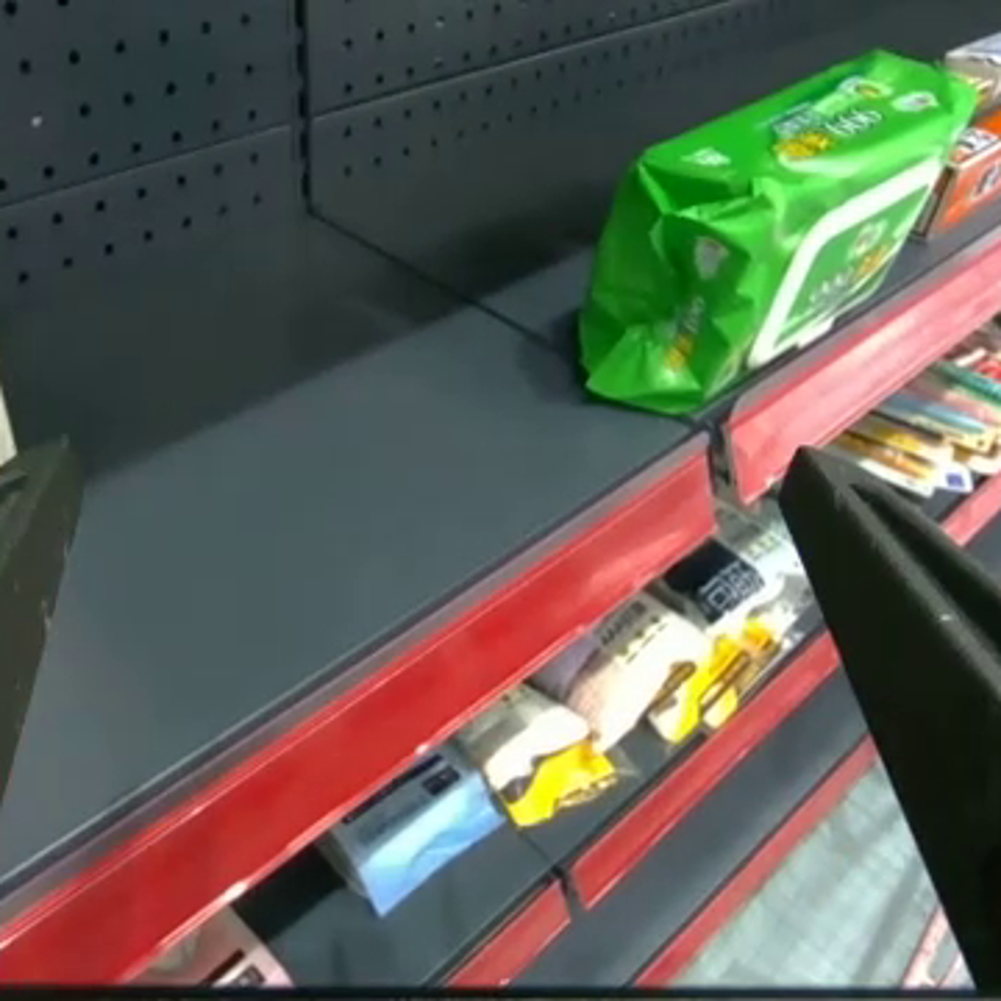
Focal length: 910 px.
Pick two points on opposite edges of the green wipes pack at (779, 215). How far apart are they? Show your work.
Actual size ≈ 20.8 cm
Edges: (582, 332), (975, 100)
Size in pixels = sqrt((975 - 582)^2 + (332 - 100)^2) = 456 px
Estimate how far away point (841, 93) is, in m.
0.419
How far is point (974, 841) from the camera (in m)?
0.089
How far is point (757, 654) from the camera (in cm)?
78.2
